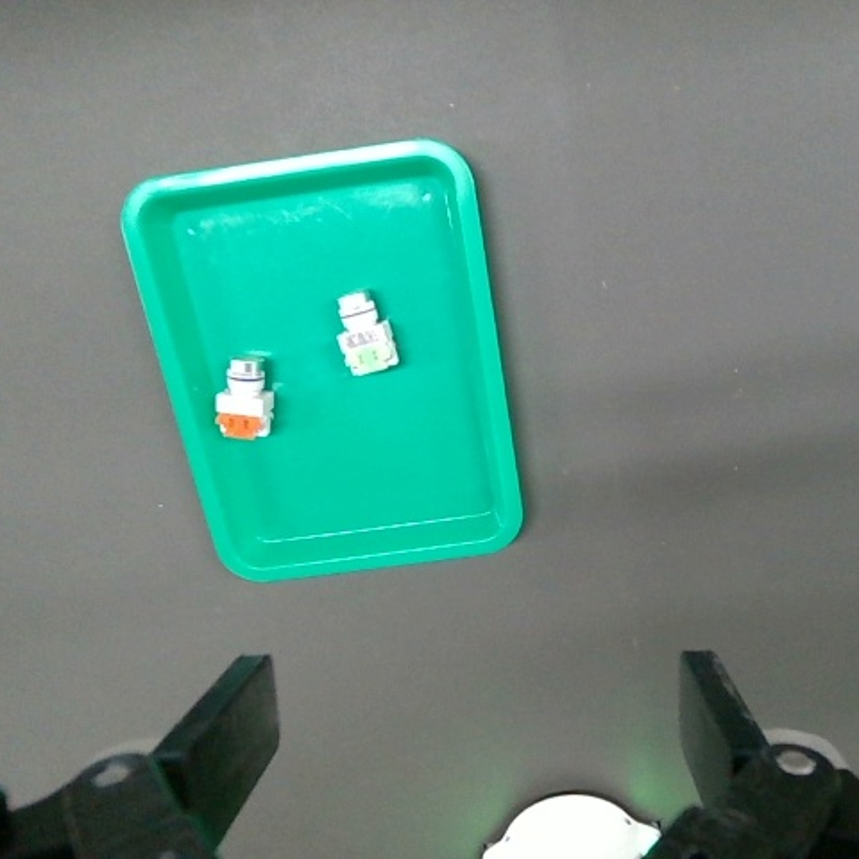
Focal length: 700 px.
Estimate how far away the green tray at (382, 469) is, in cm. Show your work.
Physical size ≈ 33.1 cm
Opposite edges: (291, 159), (352, 570)
Apparent size = √((352 - 291)² + (570 - 159)²) = 416 px
Depth = focal length × physical size / apparent size = 700 × 33.1 / 416 = 55.7 cm
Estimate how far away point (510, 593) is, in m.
0.636
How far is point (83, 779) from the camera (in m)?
0.105
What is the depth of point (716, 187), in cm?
53.3
